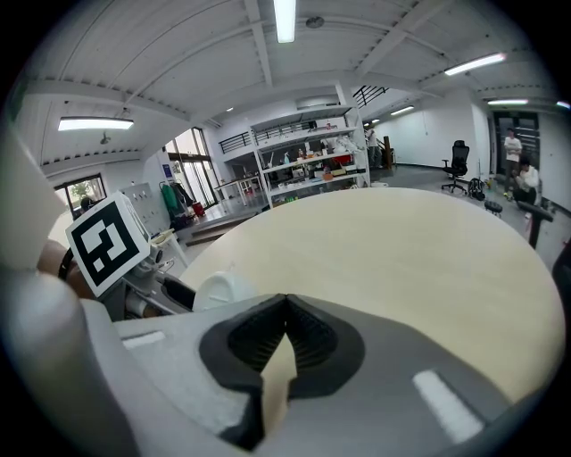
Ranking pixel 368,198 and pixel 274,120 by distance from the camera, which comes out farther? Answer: pixel 274,120
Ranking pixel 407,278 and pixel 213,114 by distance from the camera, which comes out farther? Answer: pixel 213,114
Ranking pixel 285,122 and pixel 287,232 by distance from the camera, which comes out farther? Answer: pixel 285,122
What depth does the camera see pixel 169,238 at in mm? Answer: 1065mm
